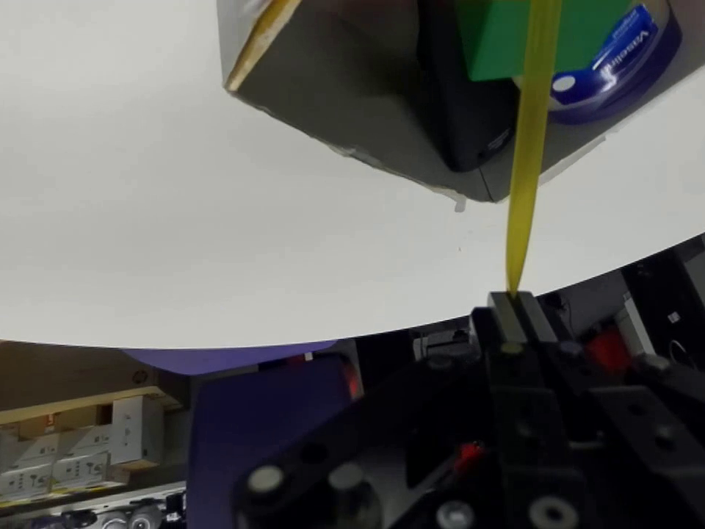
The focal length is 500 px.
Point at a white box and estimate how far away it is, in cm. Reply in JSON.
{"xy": [137, 410], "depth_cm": 177.2}
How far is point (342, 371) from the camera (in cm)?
139.9
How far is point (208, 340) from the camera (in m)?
0.641
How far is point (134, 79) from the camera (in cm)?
28.6
